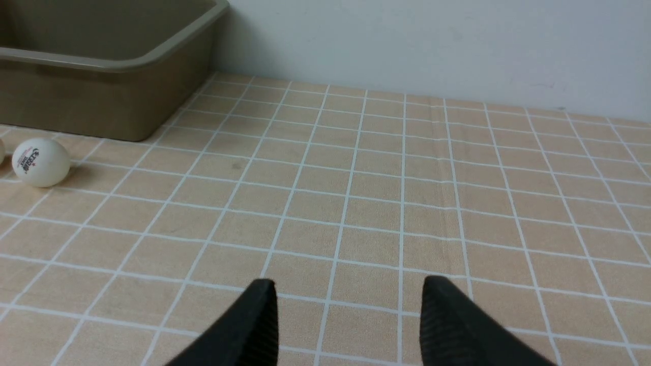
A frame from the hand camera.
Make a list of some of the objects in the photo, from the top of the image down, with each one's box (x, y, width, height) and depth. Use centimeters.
brown plastic bin: [0, 0, 228, 141]; 37.0 cm
white ball: [12, 138, 58, 50]; 36.4 cm

